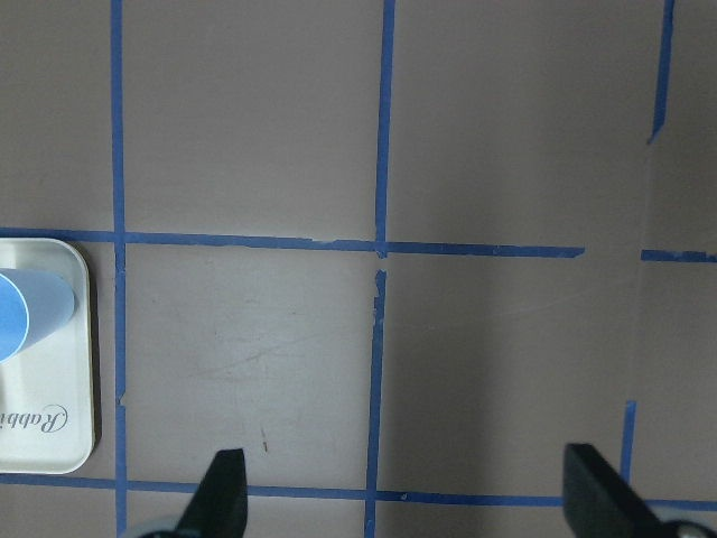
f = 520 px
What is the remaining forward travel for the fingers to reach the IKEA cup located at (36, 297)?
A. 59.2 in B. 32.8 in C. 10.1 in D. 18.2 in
C
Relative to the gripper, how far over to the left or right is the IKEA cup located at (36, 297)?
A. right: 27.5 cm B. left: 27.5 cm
B
